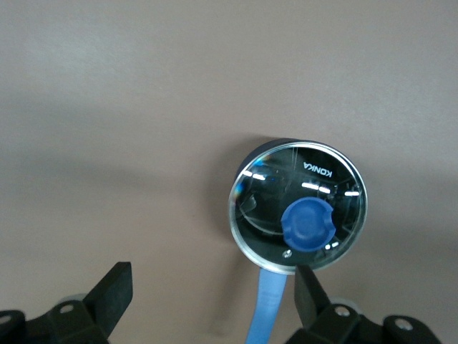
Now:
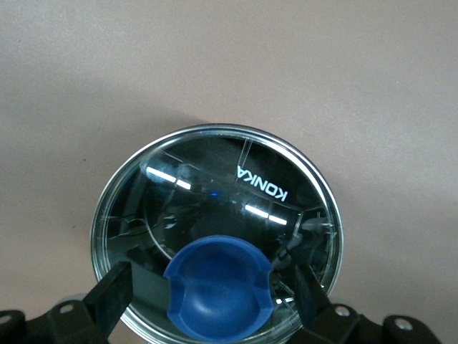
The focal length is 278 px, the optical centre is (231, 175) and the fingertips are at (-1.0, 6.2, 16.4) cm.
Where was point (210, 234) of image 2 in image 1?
[299, 198]
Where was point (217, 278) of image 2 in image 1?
[305, 219]
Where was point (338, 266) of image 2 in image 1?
[365, 217]
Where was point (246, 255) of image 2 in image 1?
[318, 207]
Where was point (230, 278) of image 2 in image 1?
[312, 220]
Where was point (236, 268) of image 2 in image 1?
[314, 214]
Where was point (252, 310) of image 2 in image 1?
[325, 232]
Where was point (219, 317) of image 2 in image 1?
[309, 240]
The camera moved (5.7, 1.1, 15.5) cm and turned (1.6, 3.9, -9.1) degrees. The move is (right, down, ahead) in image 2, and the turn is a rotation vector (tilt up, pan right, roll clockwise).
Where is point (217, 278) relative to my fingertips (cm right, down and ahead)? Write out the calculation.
Same point in image 1: (305, 219)
Lens distortion: small
Without the rotation = (305, 219) rotated by (-1.6, -3.9, 9.1) degrees = (277, 236)
Shift in x = 277 - 217 = 60 px
Pixels from centre = 277 - 231 = 46 px
Depth = (focal length * move right - pixels from centre * move ahead) / shift = (278 * 5.7 - 46 * 15.5) / 60 = (1584.6 - 713) / 60 = 871.6 / 60 = 14.5 cm
Right of the camera = (x - centre x) * depth / focal length = (217 - 231) * 14.5 / 278 = -0.7 cm
Down from the camera = (y - centre y) * depth / focal length = (278 - 175) * 14.5 / 278 = 5.4 cm
Offset = (right, down, depth) - fingertips = (-0.7, 5.4, 14.5) - (-1.0, 6.2, 16.4) = (0.3, -0.8, -1.9) cm
Would closing now pinch that exact spot? maybe
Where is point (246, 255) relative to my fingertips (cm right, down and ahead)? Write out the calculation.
Same point in image 1: (318, 207)
Lens distortion: small
Without the rotation = (318, 207) rotated by (-1.6, -3.9, 9.1) degrees = (291, 226)
Shift in x = 291 - 246 = 45 px
Pixels from centre = 291 - 231 = 60 px
Depth = (focal length * move right - pixels from centre * move ahead) / shift = (278 * 5.7 - 60 * 15.5) / 45 = (1584.6 - 930) / 45 = 654.6 / 45 = 14.5 cm
Right of the camera = (x - centre x) * depth / focal length = (246 - 231) * 14.5 / 278 = 0.8 cm
Down from the camera = (y - centre y) * depth / focal length = (255 - 175) * 14.5 / 278 = 4.2 cm
Offset = (right, down, depth) - fingertips = (0.8, 4.2, 14.5) - (-1.0, 6.2, 16.4) = (1.8, -2.0, -1.9) cm
Would closing now pinch that exact spot? no
